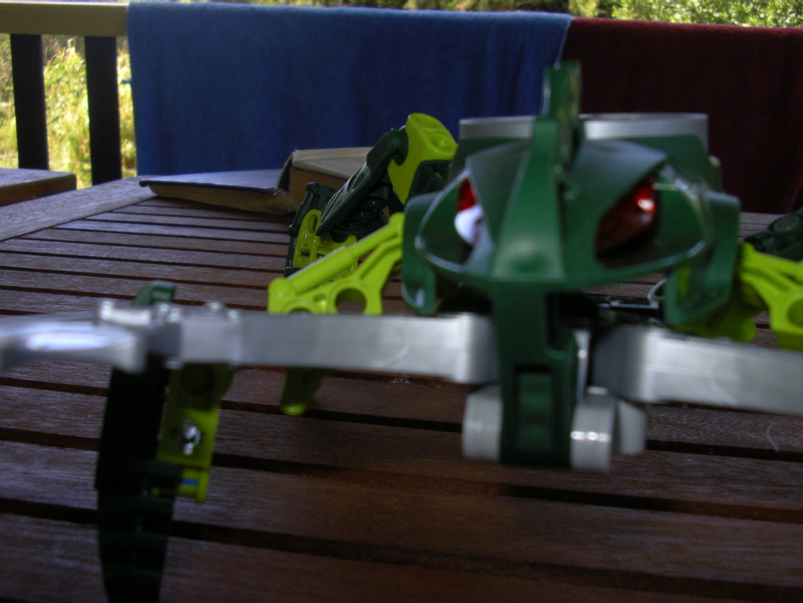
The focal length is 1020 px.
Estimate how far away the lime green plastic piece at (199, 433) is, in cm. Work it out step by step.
Edge pixels: (208, 364), (177, 495)
Physical size: about 2.0 cm
Size in pixels = sqrt((208 - 177)^2 + (495 - 364)^2) = 135 px
Depth = focal length * physical size / size in pixels = 1020 * 2.0 / 135 = 15.1 cm
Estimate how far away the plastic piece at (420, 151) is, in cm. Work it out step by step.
Edge pixels: (390, 182), (447, 129)
Physical size: about 2.0 cm
Size in pixels = sqrt((447 - 390)^2 + (182 - 129)^2) = 78 px
Depth = focal length * physical size / size in pixels = 1020 * 2.0 / 78 = 26.2 cm
